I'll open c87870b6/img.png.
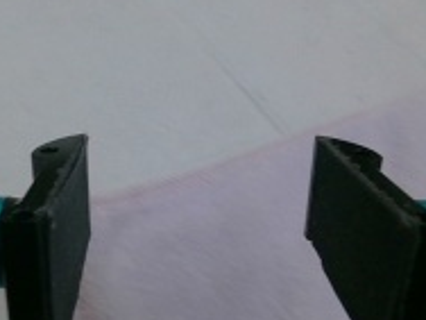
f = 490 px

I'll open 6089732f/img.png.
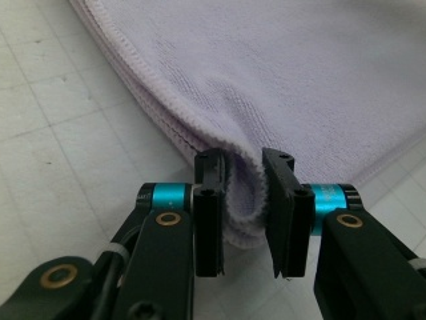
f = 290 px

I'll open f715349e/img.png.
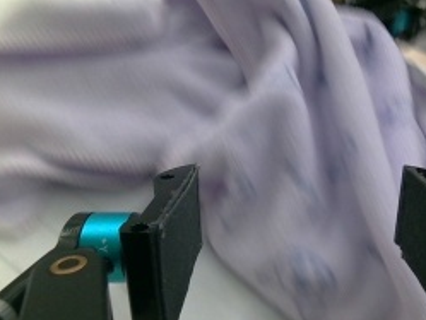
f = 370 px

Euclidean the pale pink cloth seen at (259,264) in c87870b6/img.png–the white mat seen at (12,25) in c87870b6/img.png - 5 inches
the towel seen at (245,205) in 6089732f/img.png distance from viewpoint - 4 inches
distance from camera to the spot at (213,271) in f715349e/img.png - 6 inches
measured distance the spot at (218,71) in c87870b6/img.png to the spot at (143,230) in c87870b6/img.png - 4 inches
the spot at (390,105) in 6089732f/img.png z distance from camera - 7 inches
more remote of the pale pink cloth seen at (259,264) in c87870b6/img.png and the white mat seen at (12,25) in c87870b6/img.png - The white mat
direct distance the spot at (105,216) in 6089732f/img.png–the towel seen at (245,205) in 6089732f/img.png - 2 inches
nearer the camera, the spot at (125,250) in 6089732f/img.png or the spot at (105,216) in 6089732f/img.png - The spot at (125,250) in 6089732f/img.png
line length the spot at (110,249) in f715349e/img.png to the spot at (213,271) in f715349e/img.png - 3 inches
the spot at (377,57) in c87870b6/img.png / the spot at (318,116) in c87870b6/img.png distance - 3 inches
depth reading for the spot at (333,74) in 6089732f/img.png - 7 inches
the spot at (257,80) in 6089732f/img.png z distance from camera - 6 inches
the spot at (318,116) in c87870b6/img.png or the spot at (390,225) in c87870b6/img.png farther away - The spot at (318,116) in c87870b6/img.png
